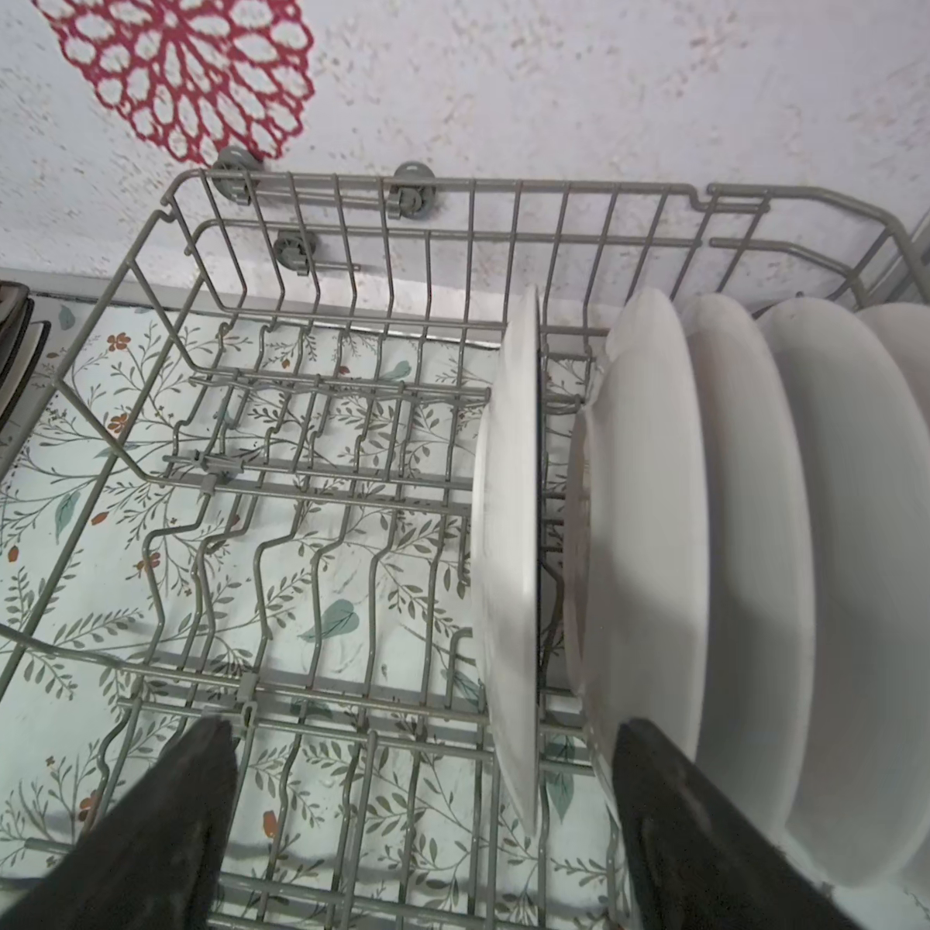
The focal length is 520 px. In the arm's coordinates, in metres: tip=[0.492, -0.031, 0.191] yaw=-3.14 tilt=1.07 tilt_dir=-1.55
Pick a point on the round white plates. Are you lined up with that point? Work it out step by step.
Round white plates: at (825, 561)
Spot straight below the gripper: (436, 799)
Offset right in the picture ≈ 0.095 m
Offset up in the picture ≈ 0.037 m
Picture right, in the arm's axes = (cos(yaw), sin(yaw)) = (cos(-3.14), sin(-3.14)) = (-1.000, -0.002)
Picture up, in the arm's axes = (-sin(yaw), cos(yaw)) = (0.002, -1.000)
Move = offset right × picture right + offset up × picture up = 0.095 × (-1.000, -0.002) + 0.037 × (0.002, -1.000) = (-0.095, -0.037) m
Target = tip + move = (0.492, -0.031) + (-0.095, -0.037) = (0.397, -0.068) m
Length of the move = √((-0.095)² + (-0.037)²) = 0.102 m
Lined up (within 0.02 m)? 0.102 ≥ 0.02, so no
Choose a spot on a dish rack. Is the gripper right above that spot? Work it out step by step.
Dish rack: at (412, 193)
Spot straight below the gripper: (436, 799)
Offset right in the picture ≈ -0.008 m
Offset up in the picture ≈ 0.313 m
Picture right, in the arm's axes = (cos(yaw), sin(yaw)) = (cos(-3.14), sin(-3.14)) = (-1.000, -0.002)
Picture up, in the arm's axes = (-sin(yaw), cos(yaw)) = (0.002, -1.000)
Move = offset right × picture right + offset up × picture up = -0.008 × (-1.000, -0.002) + 0.313 × (0.002, -1.000) = (0.009, -0.313) m
Target = tip + move = (0.492, -0.031) + (0.009, -0.313) = (0.501, -0.344) m
Length of the move = √(0.009² + (-0.313)²) = 0.313 m
Lined up (within 0.02 m)? 0.313 ≥ 0.02, so no
